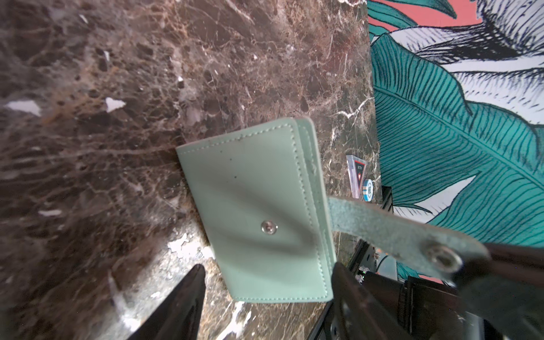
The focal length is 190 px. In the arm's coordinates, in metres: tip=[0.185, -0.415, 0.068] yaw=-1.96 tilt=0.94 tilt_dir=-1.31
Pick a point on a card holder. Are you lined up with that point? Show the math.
Card holder: pixel (254, 175)
Where the gripper would land, going straight down: (213, 249)
Offset right in the image ≈ 0.000 m
Offset up in the image ≈ 0.045 m
Image right, in the arm's axes = (cos(yaw), sin(yaw)) = (cos(-1.96), sin(-1.96)) = (-0.379, -0.925)
Image up, in the arm's axes = (-sin(yaw), cos(yaw)) = (0.925, -0.379)
Move = offset right * image right + offset up * image up = 0.000 * (-0.379, -0.925) + 0.045 * (0.925, -0.379) = (0.042, -0.017) m
Goal = tip + move = (0.185, -0.415) + (0.042, -0.017) = (0.227, -0.432) m
Length of the move = sqrt(0.042^2 + (-0.017)^2) = 0.045 m
Lined up (within 0.02 m)? 0.045 >= 0.02, so no
